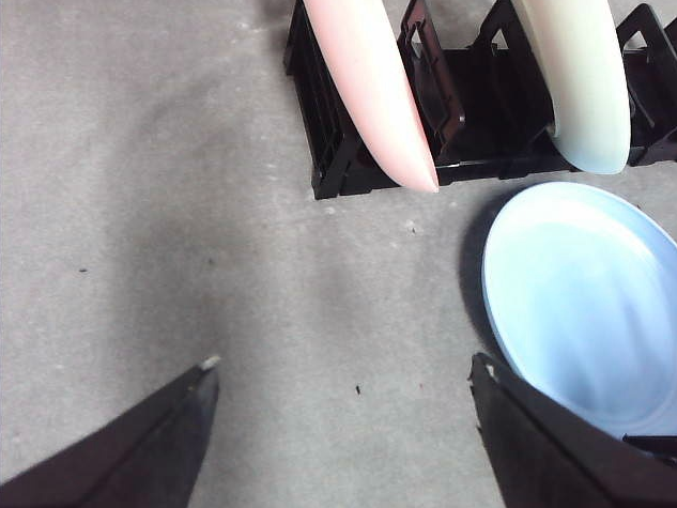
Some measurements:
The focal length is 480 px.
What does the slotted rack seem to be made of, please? The slotted rack seems to be made of plastic.
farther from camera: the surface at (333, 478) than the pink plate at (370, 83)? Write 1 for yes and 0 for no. 1
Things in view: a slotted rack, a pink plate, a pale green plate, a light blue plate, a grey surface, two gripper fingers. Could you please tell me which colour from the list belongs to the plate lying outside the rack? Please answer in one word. Blue
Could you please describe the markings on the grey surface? The grey surface is mottled, with a few small dark specks scattered across it.
